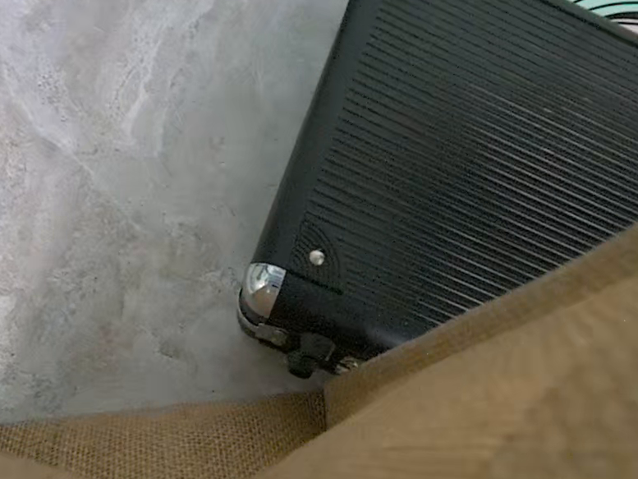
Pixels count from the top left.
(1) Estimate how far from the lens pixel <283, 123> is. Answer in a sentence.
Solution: Relative to the camera, pixel <283, 123> sits at a depth of 316 mm.
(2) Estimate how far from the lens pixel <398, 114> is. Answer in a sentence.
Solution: Relative to the camera, pixel <398, 114> sits at a depth of 260 mm.
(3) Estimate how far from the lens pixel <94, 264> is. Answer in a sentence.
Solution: Relative to the camera, pixel <94, 264> sits at a depth of 264 mm.
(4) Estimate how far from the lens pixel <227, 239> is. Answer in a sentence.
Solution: Relative to the camera, pixel <227, 239> sits at a depth of 284 mm.
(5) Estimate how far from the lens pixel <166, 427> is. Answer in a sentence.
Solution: Relative to the camera, pixel <166, 427> sits at a depth of 231 mm.
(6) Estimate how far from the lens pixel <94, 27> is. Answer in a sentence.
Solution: Relative to the camera, pixel <94, 27> sits at a depth of 313 mm.
